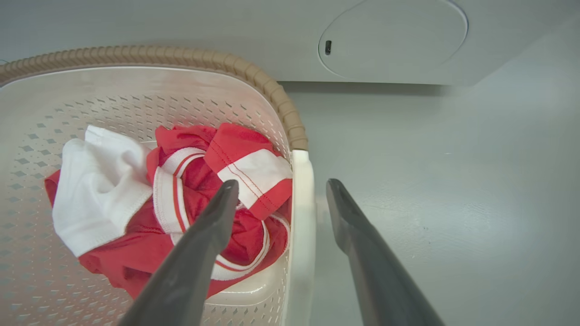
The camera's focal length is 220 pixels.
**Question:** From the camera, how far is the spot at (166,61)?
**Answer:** Depth: 16.3 centimeters.

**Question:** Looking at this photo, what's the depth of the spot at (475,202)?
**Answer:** Roughly 22.3 centimeters from the viewpoint.

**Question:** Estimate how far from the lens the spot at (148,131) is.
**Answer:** About 23.4 centimeters.

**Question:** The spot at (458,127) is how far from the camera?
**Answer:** 23.3 centimeters.

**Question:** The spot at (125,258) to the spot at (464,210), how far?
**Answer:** The distance is about 30.8 centimeters.

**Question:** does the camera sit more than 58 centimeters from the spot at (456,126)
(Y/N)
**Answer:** N.

